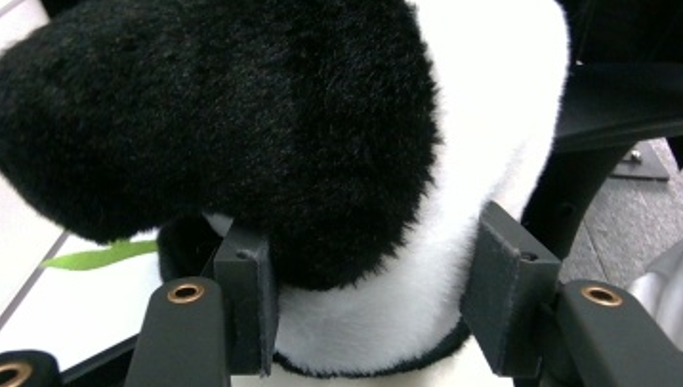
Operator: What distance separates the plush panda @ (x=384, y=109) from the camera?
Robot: 8cm
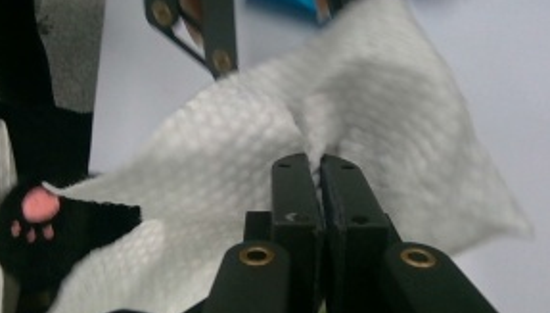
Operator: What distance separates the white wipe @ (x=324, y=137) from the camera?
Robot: 11cm
